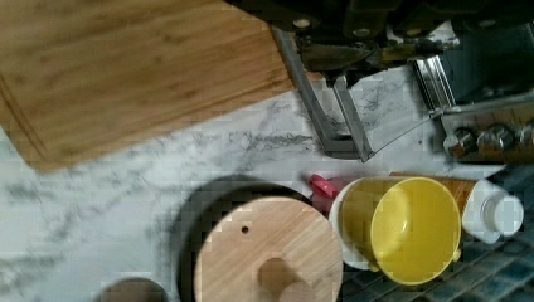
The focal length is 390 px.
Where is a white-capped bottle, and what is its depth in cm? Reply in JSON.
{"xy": [498, 210], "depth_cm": 39.4}
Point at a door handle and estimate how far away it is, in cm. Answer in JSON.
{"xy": [321, 113], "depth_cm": 50.5}
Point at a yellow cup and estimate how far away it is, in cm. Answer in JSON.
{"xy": [403, 229], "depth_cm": 47.0}
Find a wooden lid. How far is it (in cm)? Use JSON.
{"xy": [271, 251], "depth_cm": 35.7}
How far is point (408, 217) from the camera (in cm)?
46.7
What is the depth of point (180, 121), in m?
0.470
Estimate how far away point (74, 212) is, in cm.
45.1
